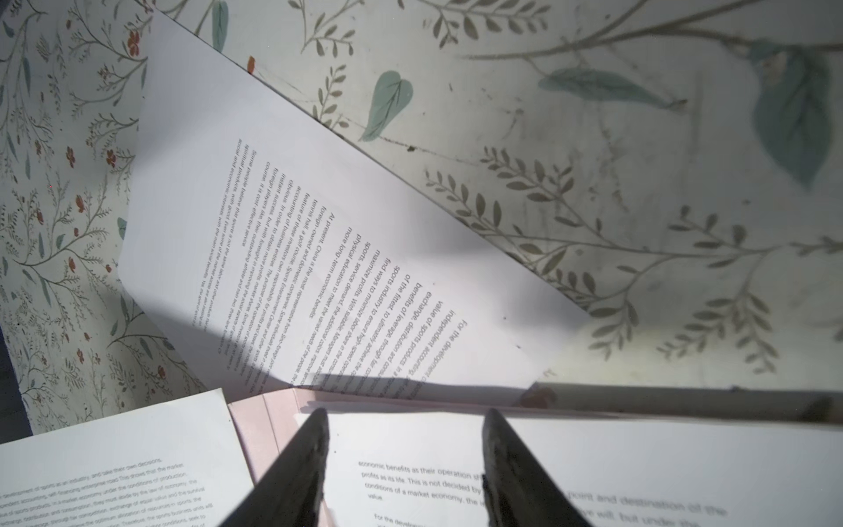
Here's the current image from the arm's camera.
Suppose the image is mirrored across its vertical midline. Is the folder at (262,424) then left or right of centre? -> right
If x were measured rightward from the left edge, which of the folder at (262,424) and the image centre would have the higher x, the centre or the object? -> the centre
